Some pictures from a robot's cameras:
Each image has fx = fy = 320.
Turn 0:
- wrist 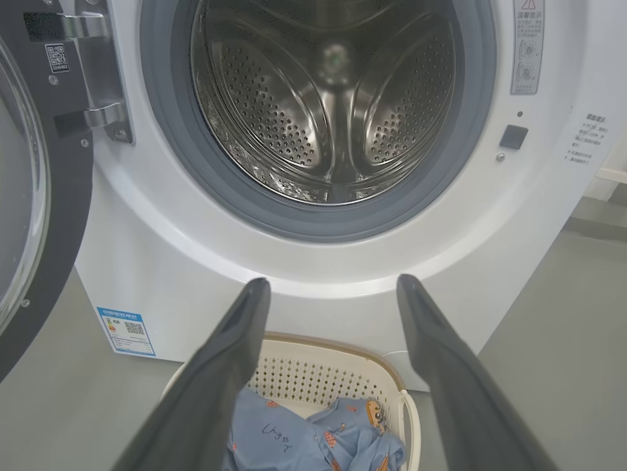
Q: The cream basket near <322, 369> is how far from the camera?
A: Approx. 471 millimetres
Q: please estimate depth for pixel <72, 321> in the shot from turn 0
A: Approx. 594 millimetres
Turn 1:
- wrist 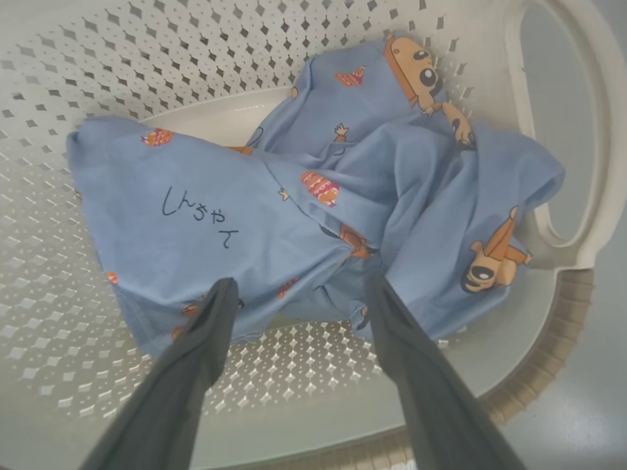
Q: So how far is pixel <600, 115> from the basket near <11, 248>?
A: Approx. 262 millimetres
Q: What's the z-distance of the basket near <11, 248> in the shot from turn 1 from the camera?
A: Approx. 168 millimetres
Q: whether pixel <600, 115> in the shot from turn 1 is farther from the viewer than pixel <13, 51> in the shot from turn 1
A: No
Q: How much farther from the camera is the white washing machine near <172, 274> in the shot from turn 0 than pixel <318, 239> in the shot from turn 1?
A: 262 millimetres
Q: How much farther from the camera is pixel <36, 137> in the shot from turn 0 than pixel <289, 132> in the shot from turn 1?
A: 74 millimetres
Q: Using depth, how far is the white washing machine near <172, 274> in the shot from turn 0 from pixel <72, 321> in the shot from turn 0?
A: Approx. 321 millimetres
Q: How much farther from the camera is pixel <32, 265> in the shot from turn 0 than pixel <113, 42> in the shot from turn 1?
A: 109 millimetres
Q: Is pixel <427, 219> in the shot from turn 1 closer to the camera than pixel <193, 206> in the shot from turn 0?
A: Yes
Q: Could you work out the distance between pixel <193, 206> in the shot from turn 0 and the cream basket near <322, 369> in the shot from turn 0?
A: Approx. 285 millimetres
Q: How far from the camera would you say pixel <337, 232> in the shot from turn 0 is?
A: Approx. 381 millimetres
